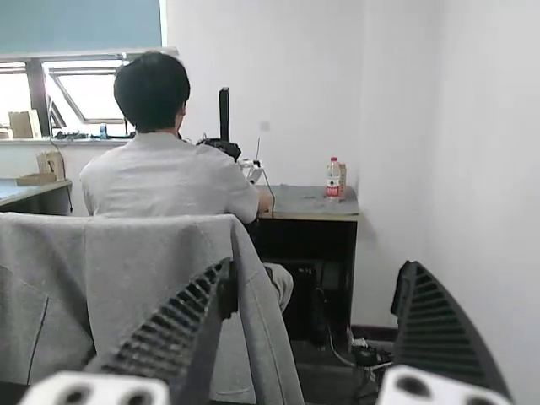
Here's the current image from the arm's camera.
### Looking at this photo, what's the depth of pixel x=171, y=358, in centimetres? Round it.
9 centimetres

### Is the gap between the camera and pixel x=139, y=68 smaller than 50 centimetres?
No

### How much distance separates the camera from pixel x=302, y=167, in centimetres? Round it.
212 centimetres

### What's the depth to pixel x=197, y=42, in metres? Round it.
2.11 metres

